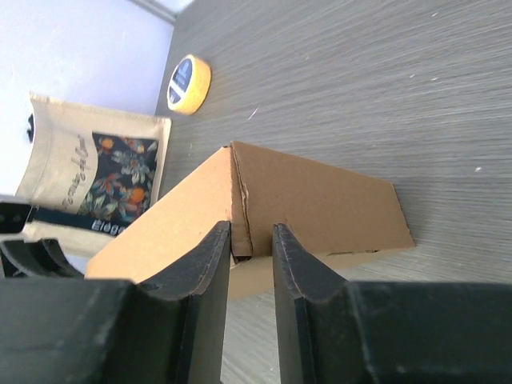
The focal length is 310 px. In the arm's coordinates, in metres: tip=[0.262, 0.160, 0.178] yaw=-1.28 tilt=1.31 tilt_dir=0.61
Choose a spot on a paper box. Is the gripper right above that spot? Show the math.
Paper box: pixel (344, 214)
Spot straight below the gripper: (369, 246)
Error right in the image ≈ 0.003 m
Error up in the image ≈ 0.018 m
Image right, in the arm's axes = (cos(yaw), sin(yaw)) = (cos(-1.28), sin(-1.28)) = (0.287, -0.958)
Image up, in the arm's axes = (-sin(yaw), cos(yaw)) = (0.958, 0.287)
Move = error right · image right + error up · image up = 0.003 · (0.287, -0.958) + 0.018 · (0.958, 0.287) = (0.018, 0.002) m
New position = tip + move = (0.262, 0.160) + (0.018, 0.002) = (0.280, 0.162) m
Length of the move = √(0.018² + 0.002²) = 0.018 m
Lined up (within 0.02 m)? 0.018 < 0.02, so yes
